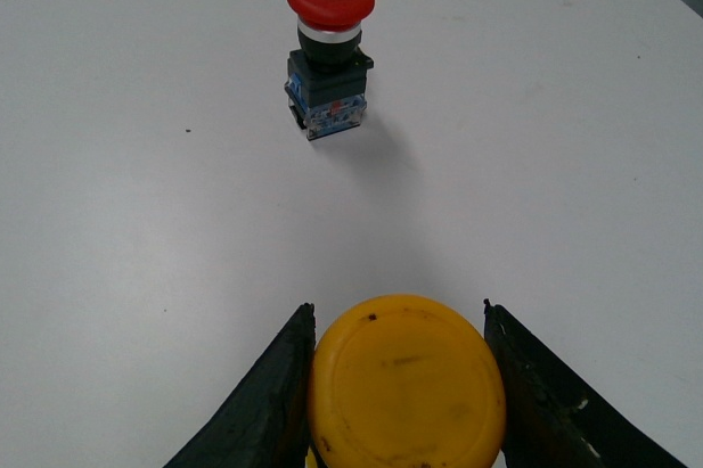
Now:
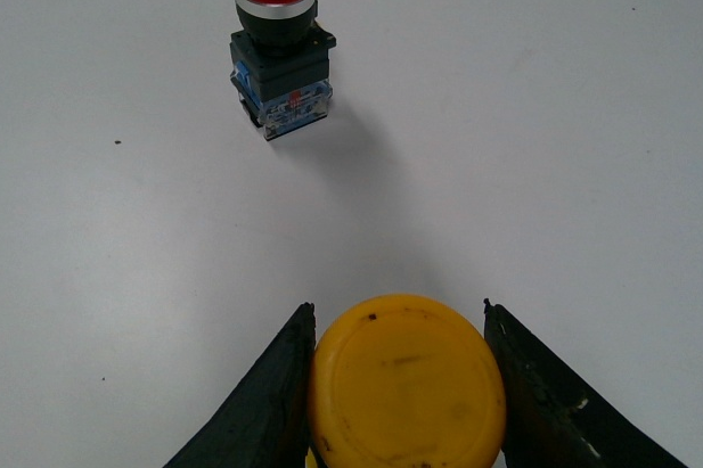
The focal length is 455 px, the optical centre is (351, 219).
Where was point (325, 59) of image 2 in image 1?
[363, 78]
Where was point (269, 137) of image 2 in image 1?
[311, 137]
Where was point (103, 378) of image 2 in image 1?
[164, 309]
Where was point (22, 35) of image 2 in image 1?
[119, 40]
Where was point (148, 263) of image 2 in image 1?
[205, 227]
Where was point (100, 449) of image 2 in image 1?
[159, 361]
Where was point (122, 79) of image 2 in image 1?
[195, 80]
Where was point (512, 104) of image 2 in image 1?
[519, 129]
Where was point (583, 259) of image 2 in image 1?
[566, 262]
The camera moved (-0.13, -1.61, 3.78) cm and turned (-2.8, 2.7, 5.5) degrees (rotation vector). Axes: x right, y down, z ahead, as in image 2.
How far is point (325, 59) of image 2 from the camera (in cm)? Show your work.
In image 1: (363, 78)
Lens distortion: small
With the camera's turn undone = (363, 78) rotated by (2.8, -2.7, -5.5) degrees = (327, 54)
Disparity in y = 54 - 59 = -5 px, too small to triangulate
Depth ≈ 18.3 cm
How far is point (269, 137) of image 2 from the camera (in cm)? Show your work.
In image 1: (311, 137)
Lens distortion: small
With the camera's turn undone = (311, 137) rotated by (2.8, -2.7, -5.5) degrees = (280, 119)
Disparity in y = 119 - 137 = -18 px
Pixels from centre = 119 - 219 = -100 px
Depth = (focal length · move down - pixels from centre · move ahead) / disparity = (455 · (-1.61) - (-100) · 3.78) / (-18) = (-732.55 - (-378)) / (-18) = -354.55 / (-18) = 19.7 cm
